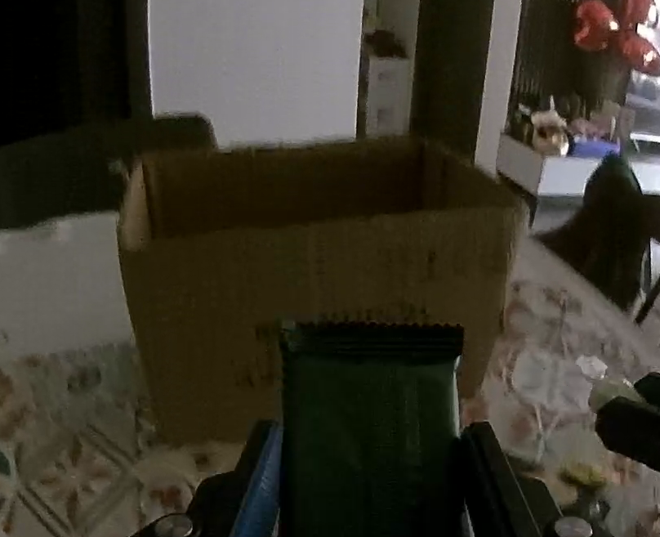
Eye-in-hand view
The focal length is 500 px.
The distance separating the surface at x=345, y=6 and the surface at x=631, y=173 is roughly 0.96 m.
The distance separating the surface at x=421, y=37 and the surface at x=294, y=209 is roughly 3.28 m.
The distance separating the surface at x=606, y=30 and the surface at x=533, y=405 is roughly 2.56 m.
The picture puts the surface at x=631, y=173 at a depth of 0.64 m.
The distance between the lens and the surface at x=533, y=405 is 0.34 m.
